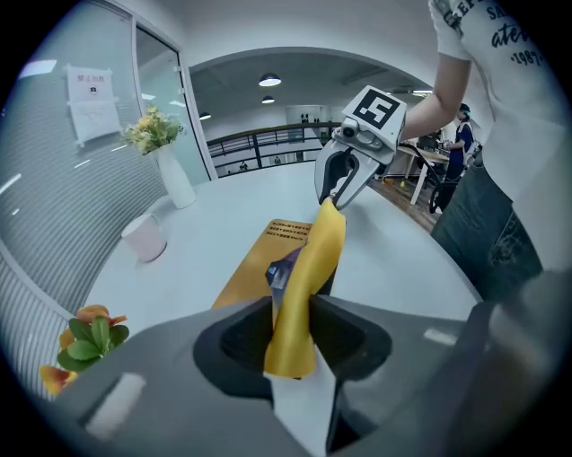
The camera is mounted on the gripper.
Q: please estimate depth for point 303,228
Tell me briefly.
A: Roughly 10.9 inches.
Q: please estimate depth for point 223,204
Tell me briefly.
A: Roughly 16.2 inches.
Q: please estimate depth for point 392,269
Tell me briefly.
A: Roughly 7.0 inches.
